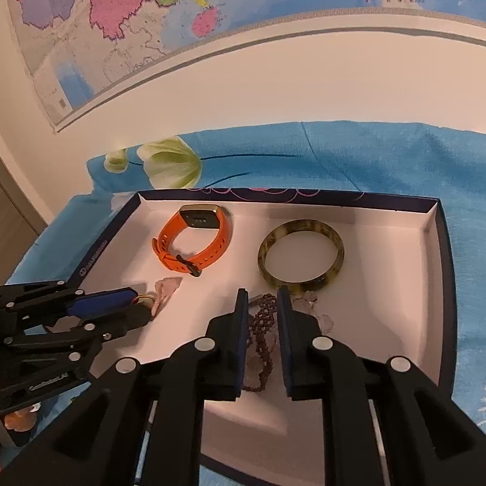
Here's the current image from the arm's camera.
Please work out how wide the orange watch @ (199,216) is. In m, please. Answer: About 0.067 m.
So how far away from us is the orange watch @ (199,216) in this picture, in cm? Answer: Approximately 22.1 cm.
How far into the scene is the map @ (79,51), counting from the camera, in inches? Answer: 9.8 in or so.
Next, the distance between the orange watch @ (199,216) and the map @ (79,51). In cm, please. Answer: I'd say 36.4 cm.
